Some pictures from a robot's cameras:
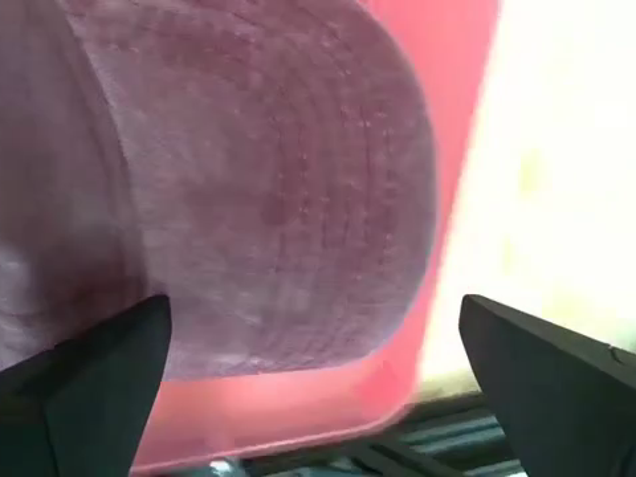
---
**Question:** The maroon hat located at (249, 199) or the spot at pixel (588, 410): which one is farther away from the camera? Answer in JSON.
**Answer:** {"estimate": "maroon hat located at (249, 199)"}

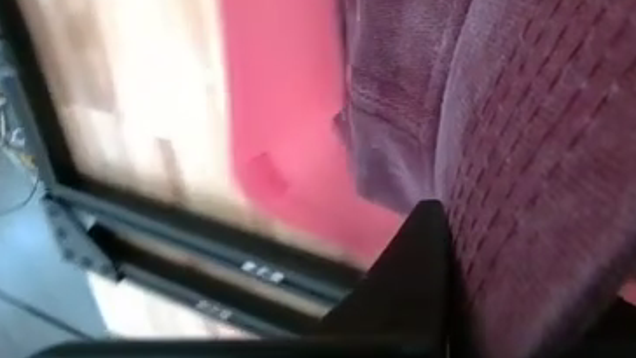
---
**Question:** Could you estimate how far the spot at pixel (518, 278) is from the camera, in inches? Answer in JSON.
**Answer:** {"estimate_in": 2.8}

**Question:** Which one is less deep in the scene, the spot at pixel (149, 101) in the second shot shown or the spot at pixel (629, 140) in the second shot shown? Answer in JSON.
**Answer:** {"estimate": "spot at pixel (629, 140) in the second shot shown"}

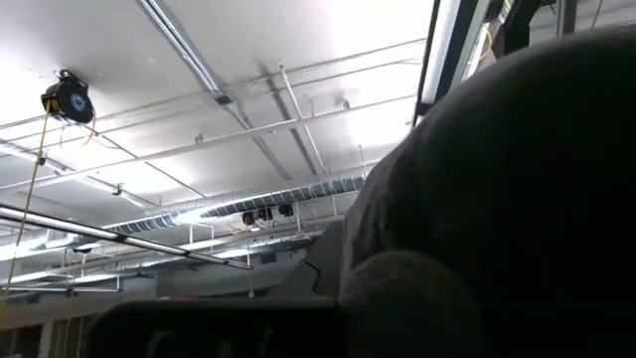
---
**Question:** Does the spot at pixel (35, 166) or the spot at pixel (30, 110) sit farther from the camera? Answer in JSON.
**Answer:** {"estimate": "spot at pixel (35, 166)"}

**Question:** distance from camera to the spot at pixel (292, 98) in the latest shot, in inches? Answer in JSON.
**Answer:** {"estimate_in": 113.7}

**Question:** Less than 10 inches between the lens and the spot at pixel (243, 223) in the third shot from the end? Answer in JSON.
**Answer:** {"estimate": true}

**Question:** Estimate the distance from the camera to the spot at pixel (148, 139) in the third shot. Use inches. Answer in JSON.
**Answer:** {"estimate_in": 121.2}

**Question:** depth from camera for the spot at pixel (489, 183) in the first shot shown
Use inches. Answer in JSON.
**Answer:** {"estimate_in": 8.9}

